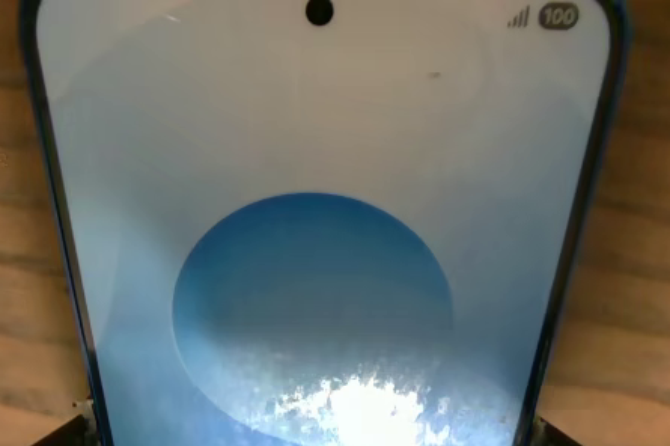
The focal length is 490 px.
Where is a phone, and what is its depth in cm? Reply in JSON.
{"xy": [321, 155], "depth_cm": 6.4}
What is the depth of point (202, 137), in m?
0.064
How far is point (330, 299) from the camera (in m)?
0.073
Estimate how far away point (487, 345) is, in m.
0.076
